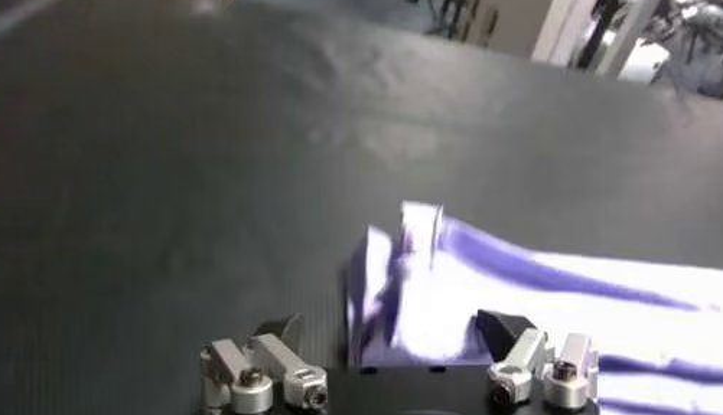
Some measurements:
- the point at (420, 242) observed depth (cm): 27.6
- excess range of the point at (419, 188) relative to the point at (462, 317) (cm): 8.4
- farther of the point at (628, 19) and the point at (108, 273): point at (628, 19)
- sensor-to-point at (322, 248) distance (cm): 27.6
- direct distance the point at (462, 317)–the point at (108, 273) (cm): 18.2
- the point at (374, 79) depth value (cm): 44.4
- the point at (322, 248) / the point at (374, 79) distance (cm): 22.4
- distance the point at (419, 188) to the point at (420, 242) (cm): 6.9
